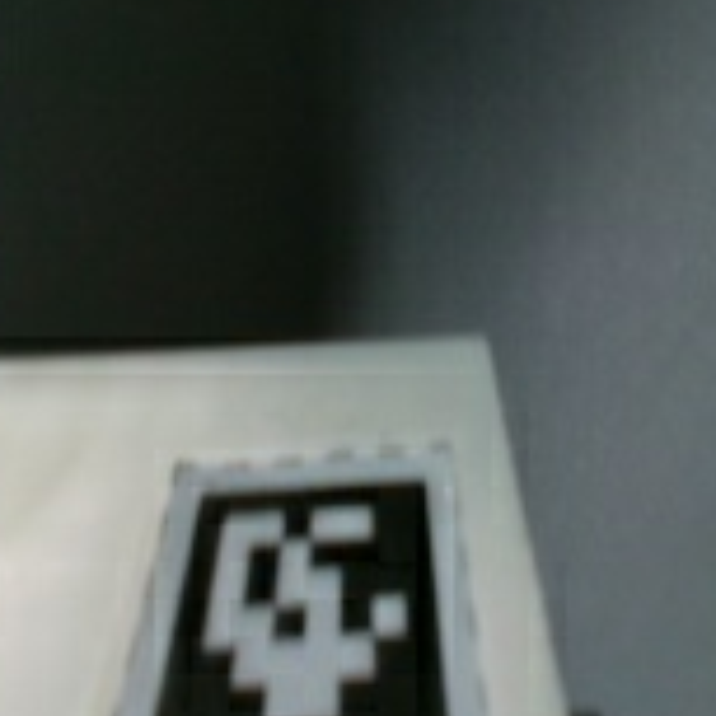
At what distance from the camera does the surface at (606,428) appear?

I'd say 12.1 centimeters.

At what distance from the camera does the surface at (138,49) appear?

I'd say 10.2 centimeters.

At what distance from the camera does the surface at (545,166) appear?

I'd say 11.1 centimeters.

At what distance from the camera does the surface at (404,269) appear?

I'd say 11.2 centimeters.

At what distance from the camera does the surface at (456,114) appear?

I'd say 10.8 centimeters.

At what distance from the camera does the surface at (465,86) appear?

I'd say 10.7 centimeters.

